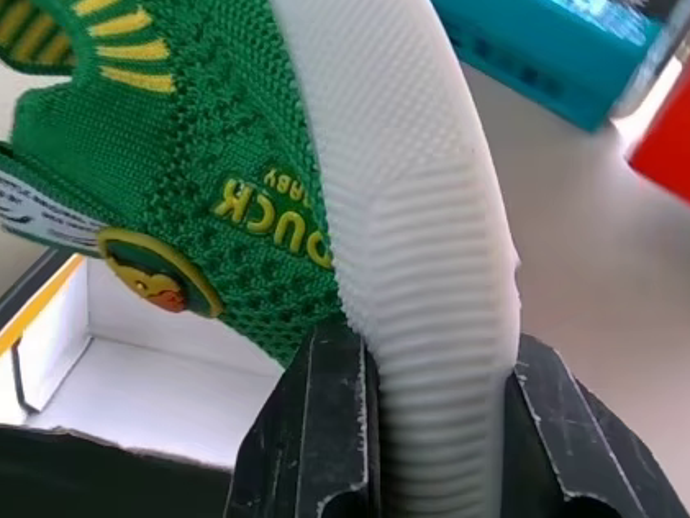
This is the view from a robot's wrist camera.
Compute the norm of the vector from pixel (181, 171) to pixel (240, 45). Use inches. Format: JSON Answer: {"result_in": 0.9}
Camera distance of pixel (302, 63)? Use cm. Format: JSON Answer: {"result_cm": 8.9}
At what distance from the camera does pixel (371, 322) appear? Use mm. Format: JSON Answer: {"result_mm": 79}
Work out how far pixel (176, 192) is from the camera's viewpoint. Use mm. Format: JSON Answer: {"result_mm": 108}
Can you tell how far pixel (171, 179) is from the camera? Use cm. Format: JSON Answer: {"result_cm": 10.8}
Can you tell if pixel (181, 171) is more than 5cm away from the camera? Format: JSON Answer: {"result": true}
